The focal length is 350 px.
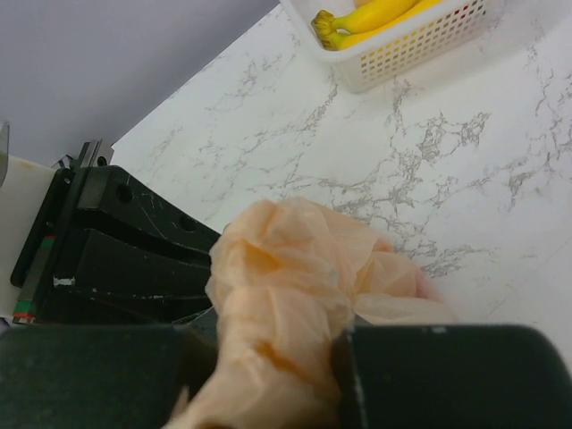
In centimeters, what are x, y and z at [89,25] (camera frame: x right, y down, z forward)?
(-31.2, -30.4, 55.4)

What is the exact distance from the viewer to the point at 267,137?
511mm

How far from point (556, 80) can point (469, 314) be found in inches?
11.57

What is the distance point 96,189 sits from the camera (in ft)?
0.439

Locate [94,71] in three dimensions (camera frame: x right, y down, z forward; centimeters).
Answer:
(-33.0, -25.0, 60.0)

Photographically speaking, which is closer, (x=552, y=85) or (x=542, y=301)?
(x=542, y=301)

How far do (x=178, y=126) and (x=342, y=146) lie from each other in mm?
291

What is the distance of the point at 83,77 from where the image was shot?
597 mm

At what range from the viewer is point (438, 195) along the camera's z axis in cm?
39.0

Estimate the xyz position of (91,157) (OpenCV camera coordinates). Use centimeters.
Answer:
(-8.6, -2.6, 15.4)

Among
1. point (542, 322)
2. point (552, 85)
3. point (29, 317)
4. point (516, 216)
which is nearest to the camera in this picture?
point (29, 317)

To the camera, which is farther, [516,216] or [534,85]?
[534,85]

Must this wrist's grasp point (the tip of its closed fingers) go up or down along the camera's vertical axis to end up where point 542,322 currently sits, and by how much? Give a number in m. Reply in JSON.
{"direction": "down", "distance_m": 0.075}

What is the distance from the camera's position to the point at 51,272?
122 millimetres

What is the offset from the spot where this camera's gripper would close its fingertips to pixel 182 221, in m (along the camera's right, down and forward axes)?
(-0.045, -0.018, 0.012)

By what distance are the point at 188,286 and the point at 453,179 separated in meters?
0.341

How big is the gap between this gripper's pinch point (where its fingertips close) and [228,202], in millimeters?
346

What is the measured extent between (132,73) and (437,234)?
59.0 centimetres

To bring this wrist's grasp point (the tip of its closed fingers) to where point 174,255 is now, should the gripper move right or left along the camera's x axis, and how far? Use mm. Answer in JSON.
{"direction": "left", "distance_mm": 47}

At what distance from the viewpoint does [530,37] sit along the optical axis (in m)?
0.435

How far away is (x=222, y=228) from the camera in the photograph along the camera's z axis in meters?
0.470

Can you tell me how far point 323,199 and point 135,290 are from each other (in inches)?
12.68

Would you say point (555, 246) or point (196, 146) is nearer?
point (555, 246)

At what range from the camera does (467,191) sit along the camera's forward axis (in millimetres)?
380

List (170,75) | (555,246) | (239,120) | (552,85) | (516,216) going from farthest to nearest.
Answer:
1. (170,75)
2. (239,120)
3. (552,85)
4. (516,216)
5. (555,246)

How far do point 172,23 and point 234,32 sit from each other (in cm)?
12.7

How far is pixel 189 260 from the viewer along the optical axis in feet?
0.522
